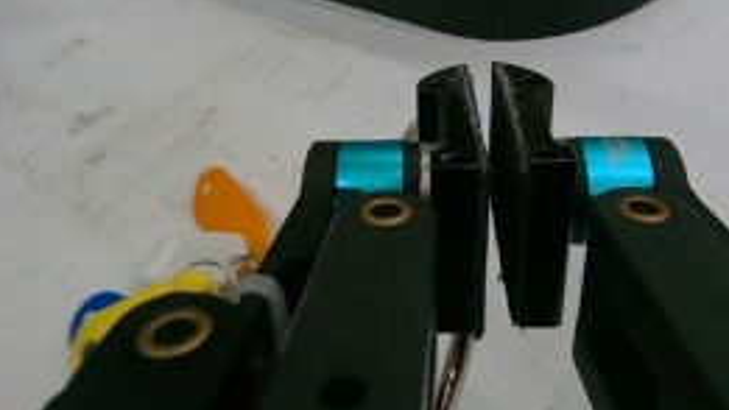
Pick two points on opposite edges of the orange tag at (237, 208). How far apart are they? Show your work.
Physical span ~ 1.6 cm
Edge pixels: (219, 229), (250, 194)
Apparent span = sqrt((250 - 219)**2 + (229 - 194)**2) = 47 px
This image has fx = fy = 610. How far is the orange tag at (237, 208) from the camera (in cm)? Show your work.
Depth = focal length * physical span / apparent span = 610 * 1.6 / 47 = 20.8 cm
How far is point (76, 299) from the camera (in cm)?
20.3
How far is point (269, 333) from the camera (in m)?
0.067
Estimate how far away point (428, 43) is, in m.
0.260
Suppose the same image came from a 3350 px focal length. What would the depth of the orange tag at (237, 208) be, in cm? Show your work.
Depth = focal length * physical span / apparent span = 3350 * 1.6 / 47 = 114.0 cm
